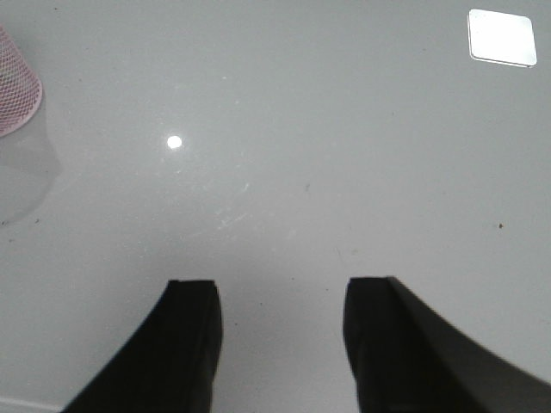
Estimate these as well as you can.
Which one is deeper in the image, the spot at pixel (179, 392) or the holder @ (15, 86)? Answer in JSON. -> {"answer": "holder @ (15, 86)"}
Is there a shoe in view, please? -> No, there isn't one.
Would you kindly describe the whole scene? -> A mostly empty grey surface has a pink mesh object partly in view at the upper left and a small white rectangle with a dark outline at the upper right. A small bright spot of light shows on the surface, along with a few specks. Two dark gripper fingers reach in from the bottom edge.
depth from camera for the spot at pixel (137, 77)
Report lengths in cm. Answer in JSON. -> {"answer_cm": 36.9}
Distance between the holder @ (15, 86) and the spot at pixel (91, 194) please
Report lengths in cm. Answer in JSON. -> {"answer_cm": 10.0}
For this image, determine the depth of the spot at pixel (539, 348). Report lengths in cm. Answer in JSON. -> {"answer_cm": 29.0}
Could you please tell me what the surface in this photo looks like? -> It is a plain, smooth grey surface with a few small specks and marks on it.
